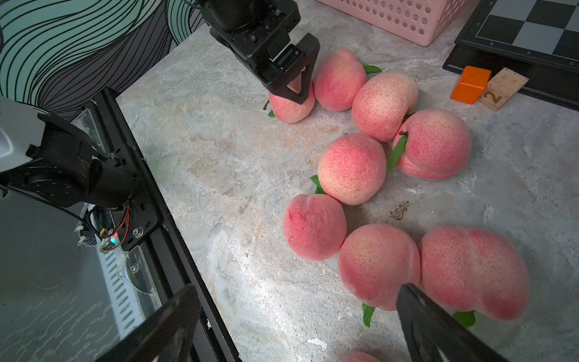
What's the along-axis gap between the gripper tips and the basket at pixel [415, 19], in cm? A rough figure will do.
31 cm
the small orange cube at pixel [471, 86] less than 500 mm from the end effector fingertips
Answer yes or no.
yes
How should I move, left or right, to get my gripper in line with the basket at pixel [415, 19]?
right
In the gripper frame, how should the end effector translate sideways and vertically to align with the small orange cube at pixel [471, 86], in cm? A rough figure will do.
22 cm right, then 7 cm up
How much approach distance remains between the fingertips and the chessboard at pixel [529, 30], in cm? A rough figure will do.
24 cm
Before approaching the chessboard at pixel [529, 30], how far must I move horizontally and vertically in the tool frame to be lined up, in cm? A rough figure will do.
29 cm right, then 13 cm up
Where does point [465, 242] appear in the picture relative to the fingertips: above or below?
above
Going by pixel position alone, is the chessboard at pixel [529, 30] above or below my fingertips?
above
